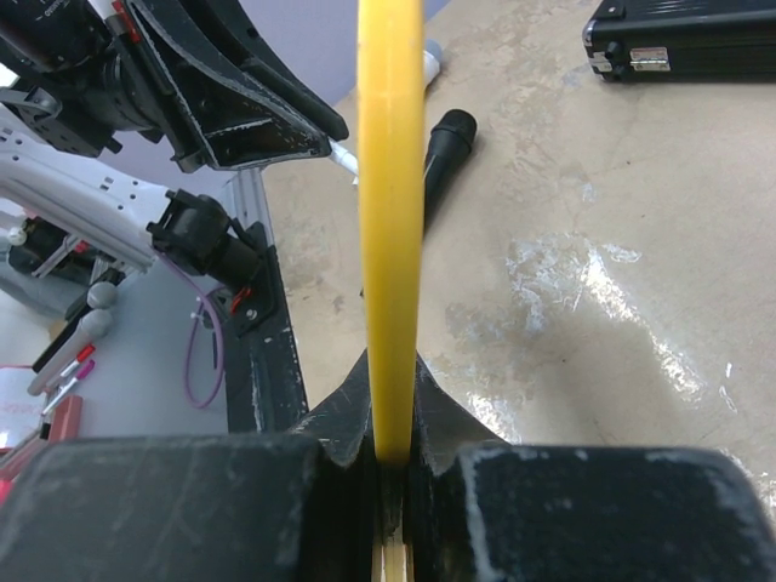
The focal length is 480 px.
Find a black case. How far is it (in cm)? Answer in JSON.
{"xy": [637, 39], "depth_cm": 40.7}
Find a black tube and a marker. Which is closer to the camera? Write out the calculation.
Black tube: pixel (454, 133), depth ≈ 51.0 cm
Marker: pixel (87, 369), depth ≈ 84.2 cm
Comparison: 51.0 < 84.2
Closer: black tube
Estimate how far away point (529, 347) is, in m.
0.386
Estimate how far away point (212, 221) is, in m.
0.577
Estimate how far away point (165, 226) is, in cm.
55.6
